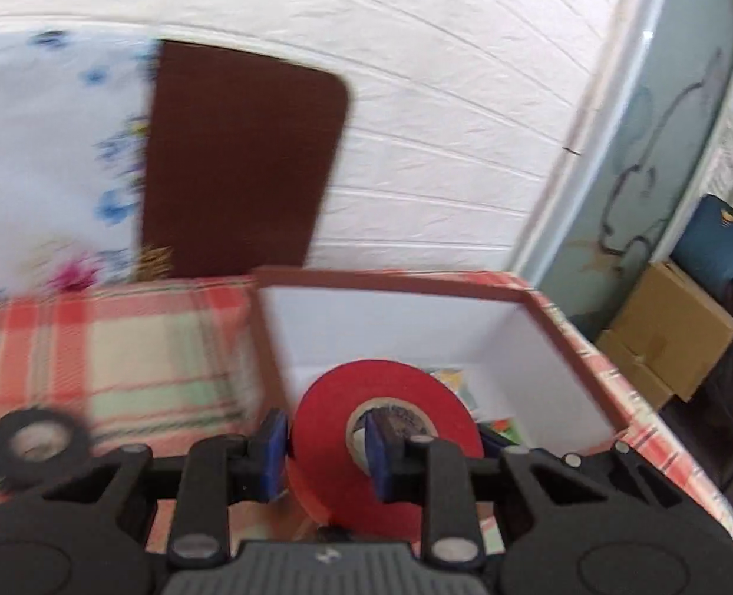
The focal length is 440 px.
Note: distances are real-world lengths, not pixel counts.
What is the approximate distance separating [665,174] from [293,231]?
1.122m

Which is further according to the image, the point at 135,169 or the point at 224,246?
the point at 224,246

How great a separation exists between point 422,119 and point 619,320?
105.9 cm

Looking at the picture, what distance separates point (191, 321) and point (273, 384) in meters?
0.168

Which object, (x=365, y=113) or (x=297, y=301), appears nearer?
(x=297, y=301)

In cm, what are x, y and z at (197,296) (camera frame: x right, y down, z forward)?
(-16.1, -0.2, 40.0)

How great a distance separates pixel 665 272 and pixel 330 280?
1.241 metres

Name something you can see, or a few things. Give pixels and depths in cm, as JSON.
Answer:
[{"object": "white-lined box", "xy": [560, 364], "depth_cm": 37.9}]

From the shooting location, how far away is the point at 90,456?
0.214m

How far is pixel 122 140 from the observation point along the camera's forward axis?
314 mm

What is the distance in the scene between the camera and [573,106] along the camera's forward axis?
652mm

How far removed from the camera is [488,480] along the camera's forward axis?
9.0cm

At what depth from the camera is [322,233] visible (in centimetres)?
53.4

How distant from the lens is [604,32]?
58.2 cm

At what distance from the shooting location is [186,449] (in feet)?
0.897

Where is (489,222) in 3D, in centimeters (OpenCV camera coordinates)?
(20.6, -12.6, 71.0)

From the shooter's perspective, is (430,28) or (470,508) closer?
(470,508)

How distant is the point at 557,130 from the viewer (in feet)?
2.193
